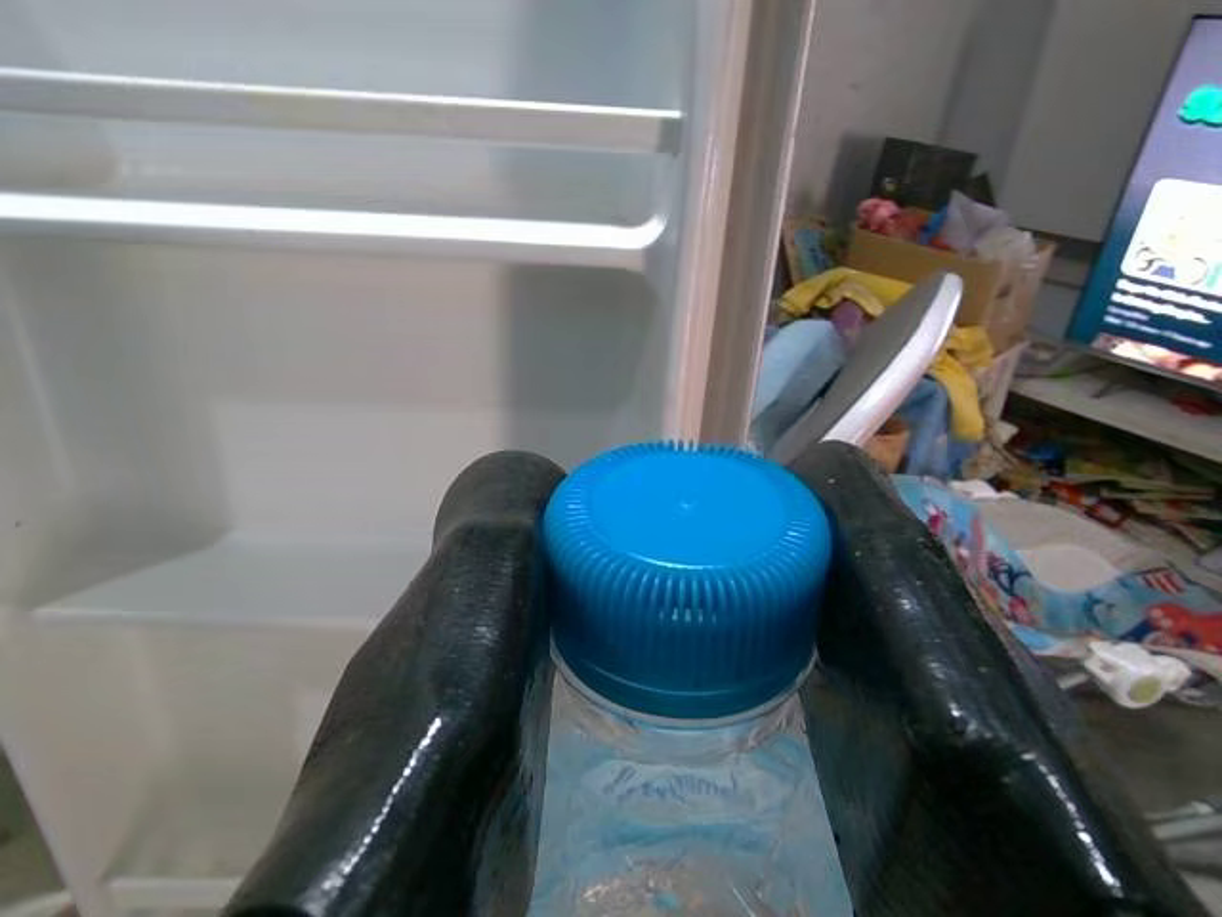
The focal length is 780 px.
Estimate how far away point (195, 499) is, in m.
0.438
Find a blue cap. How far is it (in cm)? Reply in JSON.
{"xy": [690, 553], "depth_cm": 7.2}
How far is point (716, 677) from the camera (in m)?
0.073
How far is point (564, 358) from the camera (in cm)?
39.8
